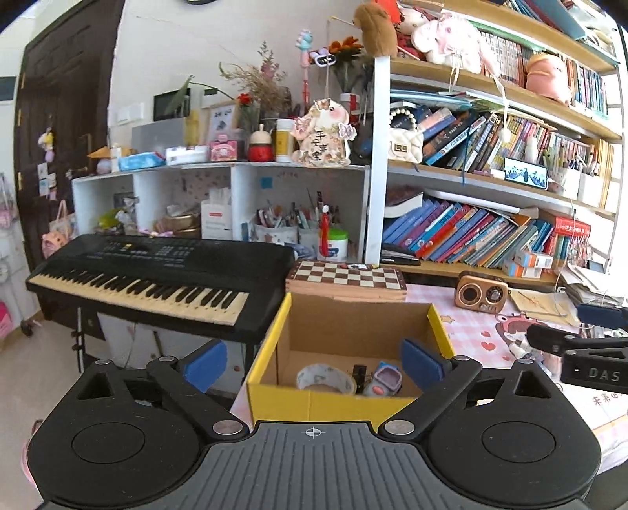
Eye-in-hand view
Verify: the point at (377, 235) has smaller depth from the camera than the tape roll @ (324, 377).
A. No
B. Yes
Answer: A.
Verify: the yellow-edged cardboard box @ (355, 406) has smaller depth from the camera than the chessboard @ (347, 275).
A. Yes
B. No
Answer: A.
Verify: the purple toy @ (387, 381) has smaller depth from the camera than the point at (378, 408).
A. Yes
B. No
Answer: B.
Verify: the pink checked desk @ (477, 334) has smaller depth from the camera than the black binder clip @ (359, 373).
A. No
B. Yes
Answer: A.
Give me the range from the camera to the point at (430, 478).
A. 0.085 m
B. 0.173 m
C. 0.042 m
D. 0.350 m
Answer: C.
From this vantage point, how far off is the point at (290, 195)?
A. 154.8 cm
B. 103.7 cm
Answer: B.
